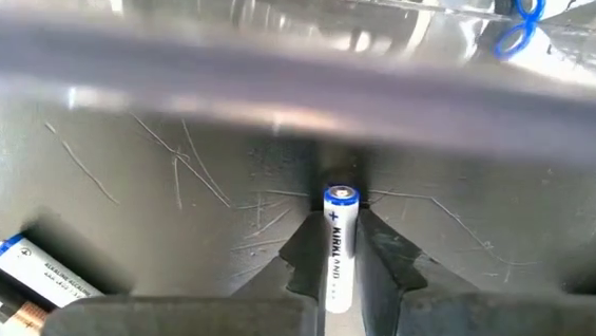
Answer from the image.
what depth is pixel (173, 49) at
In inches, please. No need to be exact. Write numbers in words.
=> Four inches.
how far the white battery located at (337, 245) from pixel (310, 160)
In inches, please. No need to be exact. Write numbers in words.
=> One inch.
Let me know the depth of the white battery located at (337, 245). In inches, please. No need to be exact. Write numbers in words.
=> Four inches.
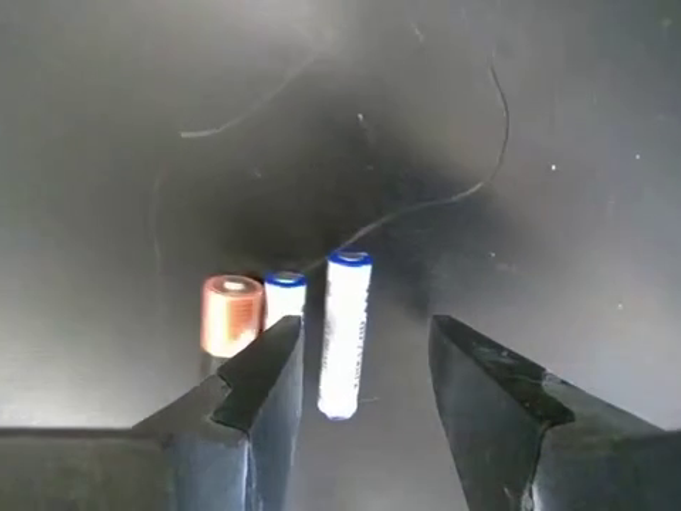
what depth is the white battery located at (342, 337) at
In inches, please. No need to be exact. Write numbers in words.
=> Four inches.
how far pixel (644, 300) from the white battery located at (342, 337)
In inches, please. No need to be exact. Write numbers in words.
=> Three inches.
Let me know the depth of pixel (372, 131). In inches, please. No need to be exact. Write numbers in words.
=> Four inches.
